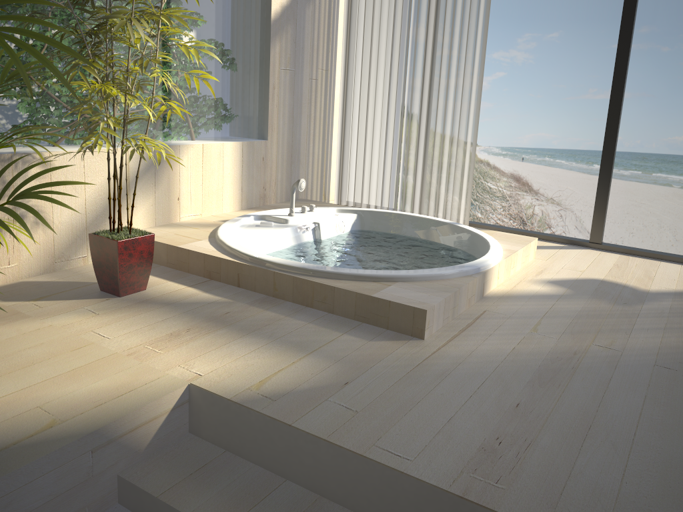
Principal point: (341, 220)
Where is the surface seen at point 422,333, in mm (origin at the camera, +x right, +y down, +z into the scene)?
(318, 442, 2318)

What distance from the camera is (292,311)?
255cm

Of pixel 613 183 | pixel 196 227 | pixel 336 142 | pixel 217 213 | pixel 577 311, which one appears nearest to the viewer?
pixel 577 311

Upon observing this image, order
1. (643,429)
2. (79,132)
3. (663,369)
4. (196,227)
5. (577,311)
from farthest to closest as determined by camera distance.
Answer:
1. (196,227)
2. (79,132)
3. (577,311)
4. (663,369)
5. (643,429)

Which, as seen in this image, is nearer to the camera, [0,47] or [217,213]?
[0,47]

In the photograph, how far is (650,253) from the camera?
381 centimetres

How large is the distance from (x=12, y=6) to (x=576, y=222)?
13.1 meters

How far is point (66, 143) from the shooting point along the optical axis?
115 inches

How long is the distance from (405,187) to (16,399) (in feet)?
10.7

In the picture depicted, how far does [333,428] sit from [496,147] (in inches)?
504

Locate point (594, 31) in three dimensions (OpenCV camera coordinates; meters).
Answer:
(5.50, -4.12, 12.84)

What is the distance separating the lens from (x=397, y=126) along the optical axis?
4551mm

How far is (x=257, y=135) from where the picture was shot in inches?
162

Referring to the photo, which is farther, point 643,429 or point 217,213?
point 217,213

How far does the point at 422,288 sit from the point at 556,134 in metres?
12.0

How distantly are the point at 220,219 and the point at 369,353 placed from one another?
1815 mm

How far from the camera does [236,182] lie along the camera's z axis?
3.95 meters

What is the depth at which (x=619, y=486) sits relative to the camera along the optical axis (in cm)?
148

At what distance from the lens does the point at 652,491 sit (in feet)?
4.82

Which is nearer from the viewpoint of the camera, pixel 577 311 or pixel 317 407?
pixel 317 407

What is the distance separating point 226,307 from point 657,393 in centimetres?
167

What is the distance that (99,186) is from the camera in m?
3.07

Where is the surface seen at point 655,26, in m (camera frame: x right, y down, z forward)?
(6.60, -4.08, 12.39)
